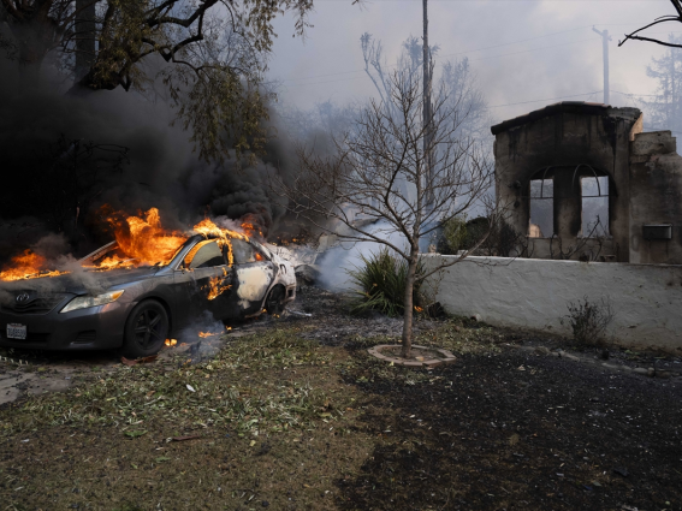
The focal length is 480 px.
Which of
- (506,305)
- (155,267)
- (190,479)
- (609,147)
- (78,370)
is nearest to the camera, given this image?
(190,479)

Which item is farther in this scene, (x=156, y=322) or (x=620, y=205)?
(x=620, y=205)

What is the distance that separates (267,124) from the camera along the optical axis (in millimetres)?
18172

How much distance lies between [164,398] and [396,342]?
3352 mm

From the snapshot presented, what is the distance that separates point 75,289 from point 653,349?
6835 millimetres

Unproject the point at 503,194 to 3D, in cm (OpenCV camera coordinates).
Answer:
(423, -160, 1264)

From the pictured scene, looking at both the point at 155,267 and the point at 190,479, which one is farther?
the point at 155,267

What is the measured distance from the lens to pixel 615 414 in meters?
4.00

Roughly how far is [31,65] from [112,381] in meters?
9.56

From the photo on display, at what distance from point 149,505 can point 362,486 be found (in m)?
1.19

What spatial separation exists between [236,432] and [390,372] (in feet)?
6.73

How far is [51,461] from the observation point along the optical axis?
120 inches

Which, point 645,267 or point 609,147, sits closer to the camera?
point 645,267

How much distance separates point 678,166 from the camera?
10.1 metres

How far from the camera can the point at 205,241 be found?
265 inches

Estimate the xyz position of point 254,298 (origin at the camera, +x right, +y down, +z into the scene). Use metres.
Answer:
(-1.34, 0.67, 7.43)

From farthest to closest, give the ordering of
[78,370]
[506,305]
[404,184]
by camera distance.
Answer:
[404,184], [506,305], [78,370]

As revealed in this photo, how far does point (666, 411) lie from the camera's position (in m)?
4.06

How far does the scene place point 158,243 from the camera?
6857 mm

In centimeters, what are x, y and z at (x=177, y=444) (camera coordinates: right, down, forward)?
(-113, 131, 333)

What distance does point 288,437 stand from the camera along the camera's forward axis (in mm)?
3498

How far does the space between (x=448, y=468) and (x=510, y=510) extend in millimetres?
530

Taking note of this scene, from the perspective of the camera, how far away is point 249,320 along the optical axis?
8030 millimetres
